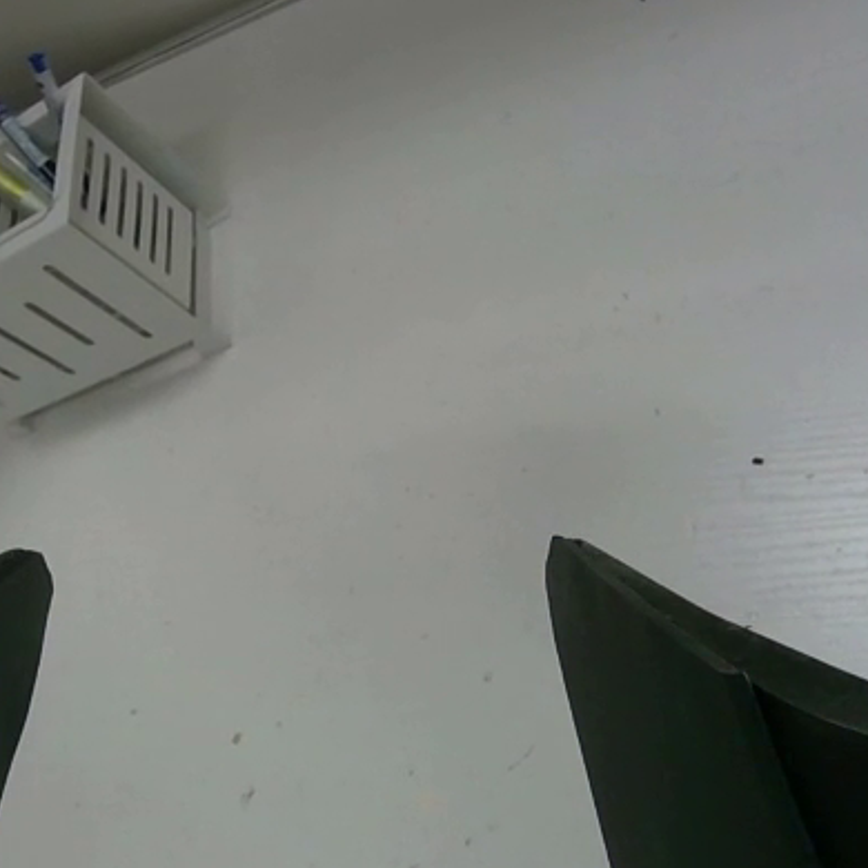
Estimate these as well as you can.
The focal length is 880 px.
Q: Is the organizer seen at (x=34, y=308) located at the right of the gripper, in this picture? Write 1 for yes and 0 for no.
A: 0
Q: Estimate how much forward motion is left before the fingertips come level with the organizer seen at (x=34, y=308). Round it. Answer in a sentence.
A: Ignoring sideways offset, the organizer seen at (x=34, y=308) is ahead of the fingertips along the tool axis by 27 cm.
